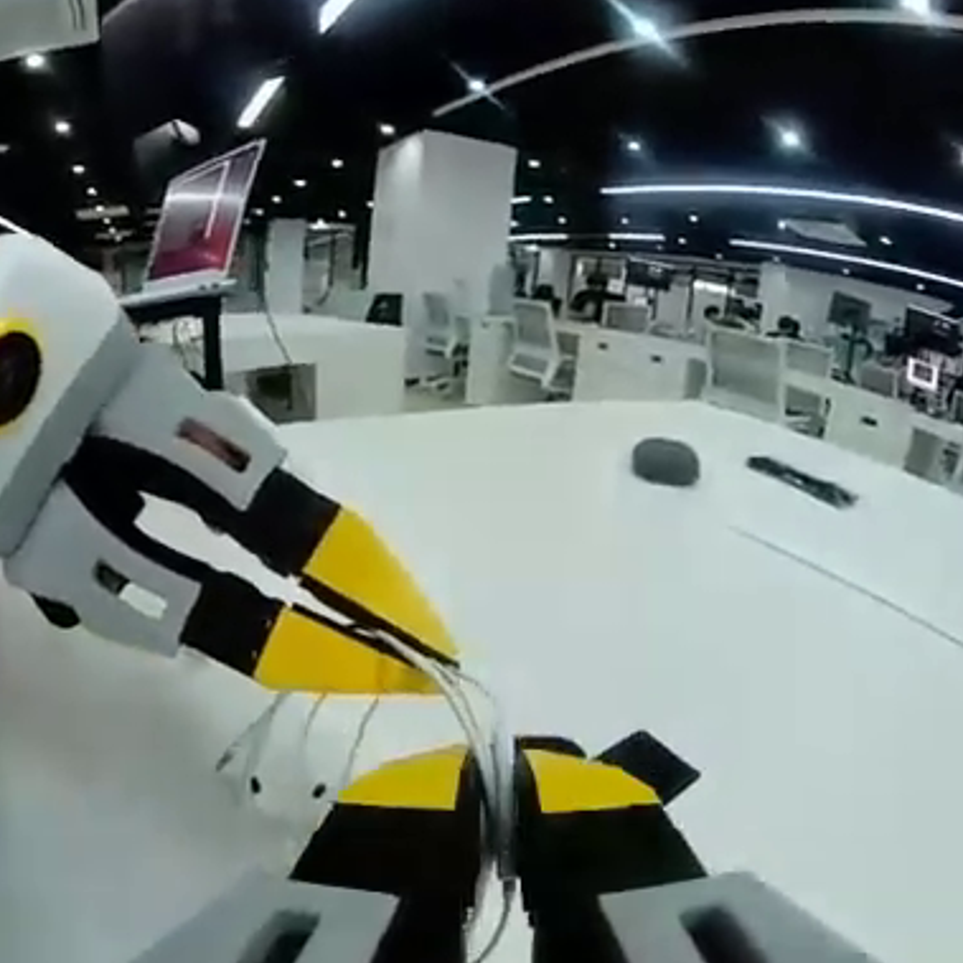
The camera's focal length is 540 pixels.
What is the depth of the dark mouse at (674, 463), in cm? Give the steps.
Physical size: about 7.3 cm
Edges: (631, 456), (699, 467)
Apparent size = sqrt((699 - 631)^2 + (467 - 456)^2) = 69 px
Depth = focal length * physical size / apparent size = 540 * 7.3 / 69 = 57.1 cm
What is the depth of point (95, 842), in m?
0.120
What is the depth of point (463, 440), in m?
0.615
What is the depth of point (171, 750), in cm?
16.9
